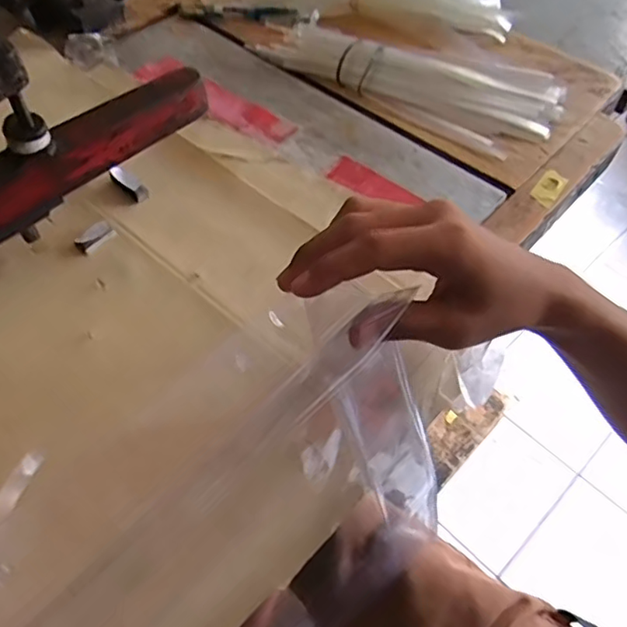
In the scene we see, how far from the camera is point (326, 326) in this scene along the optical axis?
0.315 m

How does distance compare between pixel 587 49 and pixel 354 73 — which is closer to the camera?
pixel 354 73

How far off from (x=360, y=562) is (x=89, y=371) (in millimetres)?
273

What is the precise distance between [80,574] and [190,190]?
27.9 centimetres

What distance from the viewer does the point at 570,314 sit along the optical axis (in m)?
0.320

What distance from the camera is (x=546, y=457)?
1375mm

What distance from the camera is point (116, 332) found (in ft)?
1.224

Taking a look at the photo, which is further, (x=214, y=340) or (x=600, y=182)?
(x=600, y=182)

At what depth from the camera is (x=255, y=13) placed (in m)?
0.629

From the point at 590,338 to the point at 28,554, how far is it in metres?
0.317

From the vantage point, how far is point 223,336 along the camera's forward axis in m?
0.371

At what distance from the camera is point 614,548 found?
4.356ft

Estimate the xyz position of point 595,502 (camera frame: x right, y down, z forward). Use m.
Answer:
(0.659, 0.441, 1.342)

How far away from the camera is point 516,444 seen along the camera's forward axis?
139.2cm

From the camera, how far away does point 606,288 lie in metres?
1.782

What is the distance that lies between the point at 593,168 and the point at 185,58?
1.293 feet

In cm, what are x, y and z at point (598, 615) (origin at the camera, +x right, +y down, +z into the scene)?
(66.6, 70.5, 133.7)

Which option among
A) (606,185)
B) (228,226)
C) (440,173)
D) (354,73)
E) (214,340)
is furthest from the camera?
(606,185)

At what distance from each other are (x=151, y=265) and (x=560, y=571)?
1361mm

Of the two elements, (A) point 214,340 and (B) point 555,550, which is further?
(B) point 555,550

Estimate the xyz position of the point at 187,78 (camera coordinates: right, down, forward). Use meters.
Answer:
(-0.090, -0.169, 0.425)

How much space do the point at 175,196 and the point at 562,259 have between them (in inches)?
85.57

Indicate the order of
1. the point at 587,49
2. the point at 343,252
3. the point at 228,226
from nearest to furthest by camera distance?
the point at 343,252, the point at 228,226, the point at 587,49
